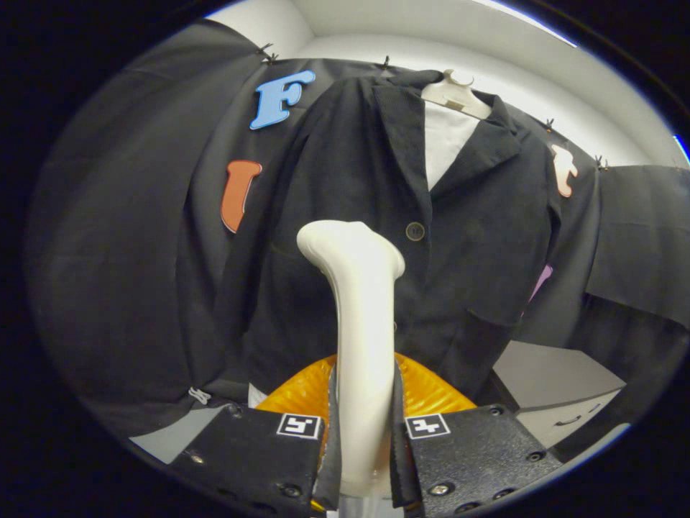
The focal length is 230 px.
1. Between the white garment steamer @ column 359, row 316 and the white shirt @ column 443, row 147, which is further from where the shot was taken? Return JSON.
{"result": "white shirt"}
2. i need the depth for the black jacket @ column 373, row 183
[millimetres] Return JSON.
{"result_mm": 242}
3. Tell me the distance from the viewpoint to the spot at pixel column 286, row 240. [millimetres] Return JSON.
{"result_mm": 247}
